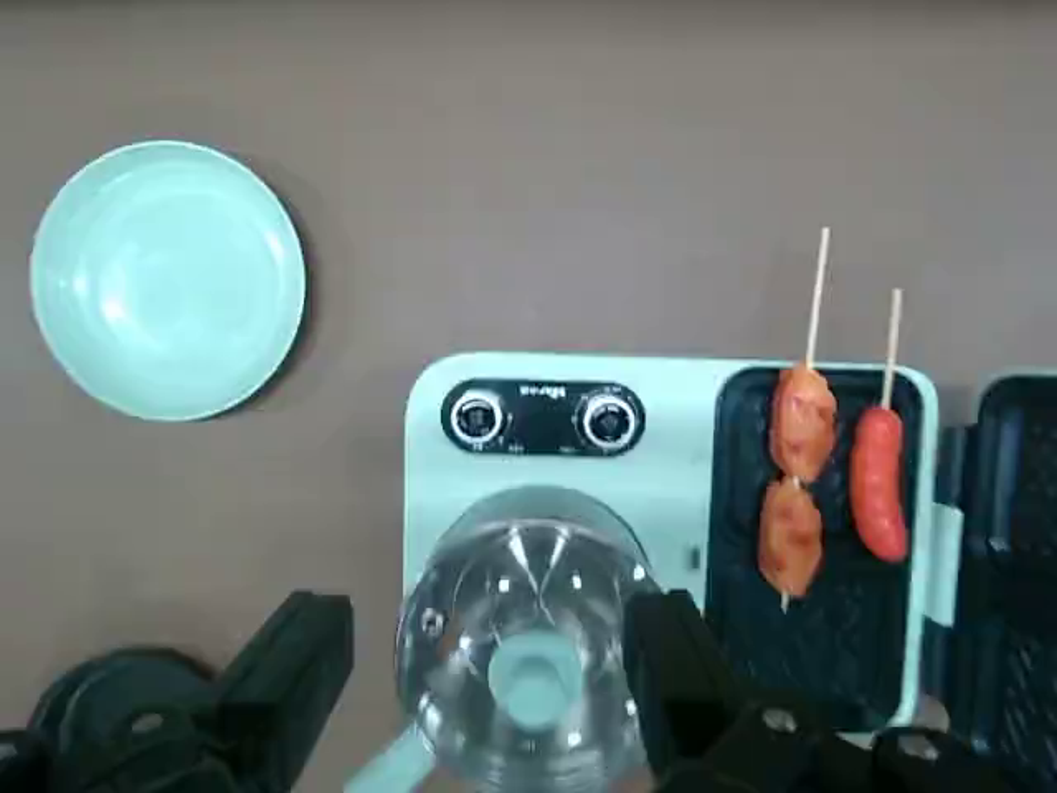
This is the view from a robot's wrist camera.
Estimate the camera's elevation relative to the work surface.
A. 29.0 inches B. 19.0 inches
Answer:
B
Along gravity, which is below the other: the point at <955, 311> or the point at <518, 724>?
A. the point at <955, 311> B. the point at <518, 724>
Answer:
A
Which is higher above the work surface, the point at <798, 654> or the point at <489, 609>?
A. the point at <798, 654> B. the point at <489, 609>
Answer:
B
